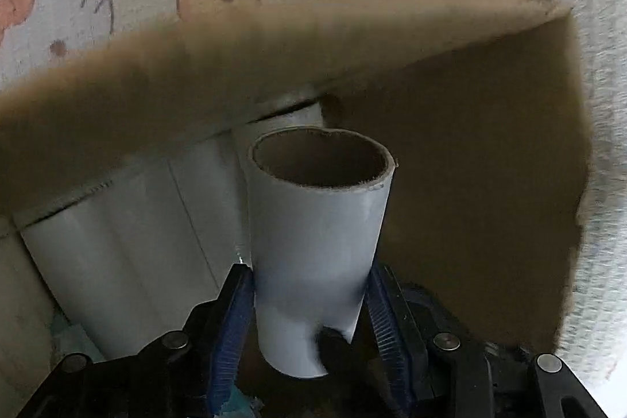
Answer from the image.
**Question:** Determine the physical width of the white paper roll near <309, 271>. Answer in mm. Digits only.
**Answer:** 37

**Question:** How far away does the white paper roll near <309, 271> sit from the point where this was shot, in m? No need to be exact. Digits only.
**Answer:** 0.10

